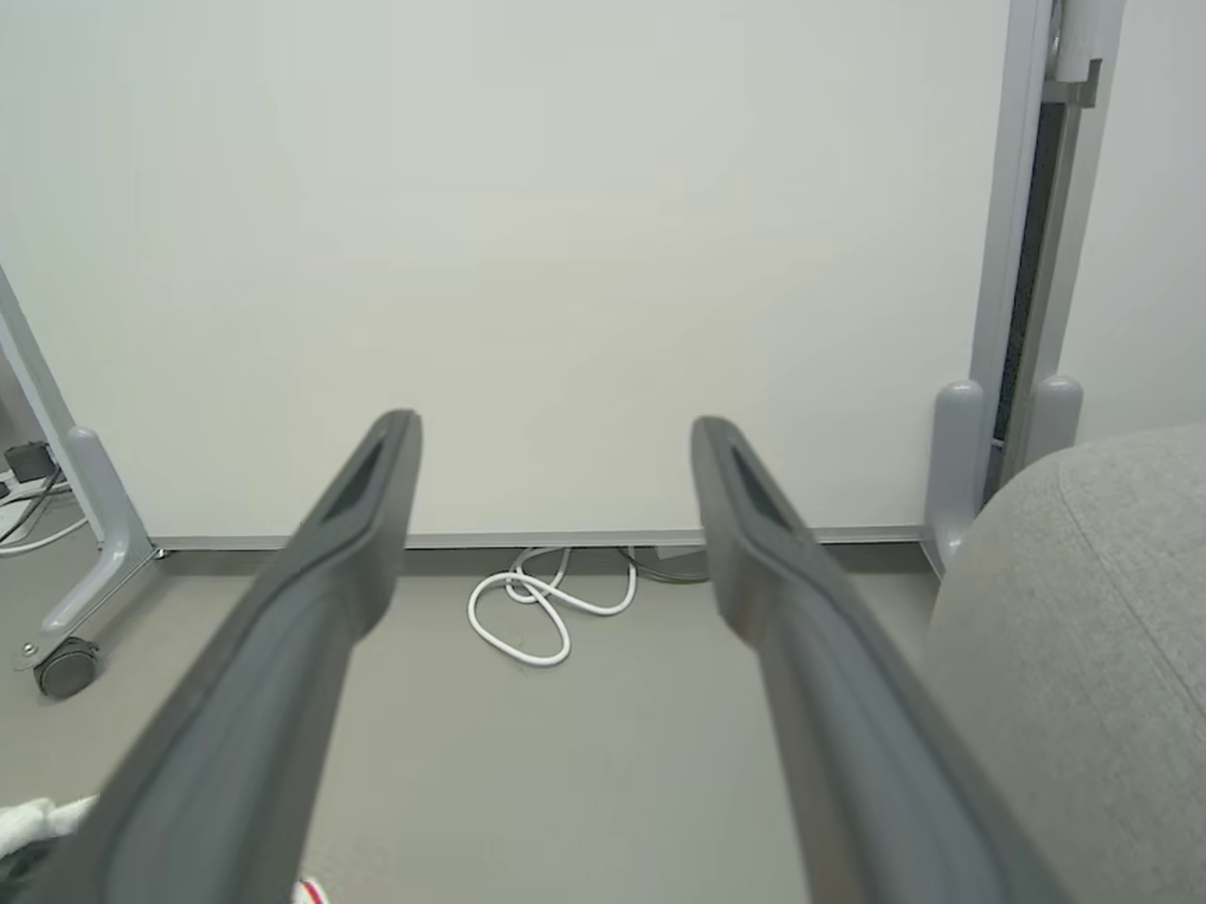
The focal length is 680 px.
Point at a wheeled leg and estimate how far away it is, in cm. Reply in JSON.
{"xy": [57, 656], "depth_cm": 73.7}
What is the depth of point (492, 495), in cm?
75.4
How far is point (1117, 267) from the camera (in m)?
0.541
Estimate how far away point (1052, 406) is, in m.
0.598
